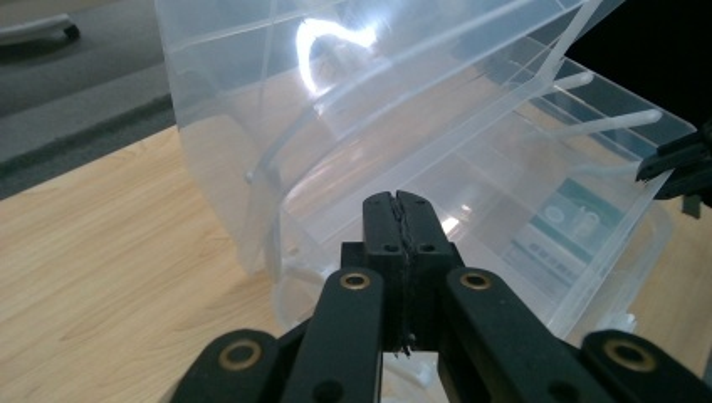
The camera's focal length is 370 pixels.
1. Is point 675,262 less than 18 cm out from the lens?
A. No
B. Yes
A.
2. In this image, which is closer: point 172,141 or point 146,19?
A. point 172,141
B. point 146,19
A.
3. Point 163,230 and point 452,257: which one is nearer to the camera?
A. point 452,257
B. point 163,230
A.
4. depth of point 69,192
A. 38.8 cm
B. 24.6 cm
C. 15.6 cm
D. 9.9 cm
A.
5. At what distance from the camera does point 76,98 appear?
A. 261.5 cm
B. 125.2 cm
B.
